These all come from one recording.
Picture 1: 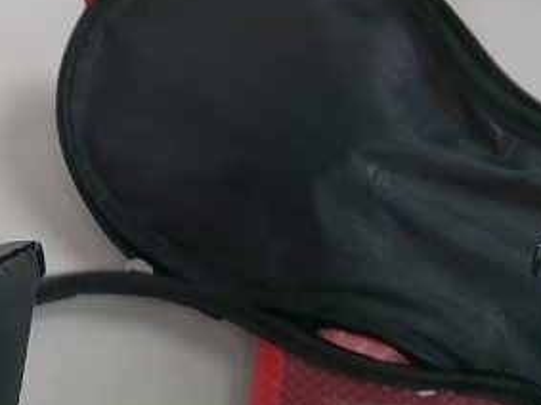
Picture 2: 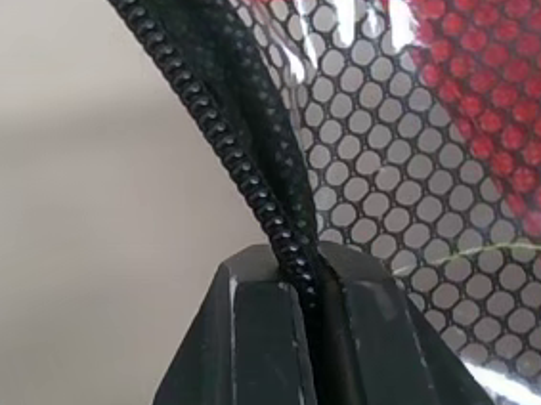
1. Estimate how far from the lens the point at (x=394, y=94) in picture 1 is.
34.8 centimetres.
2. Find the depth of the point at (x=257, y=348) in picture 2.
7.0 centimetres.
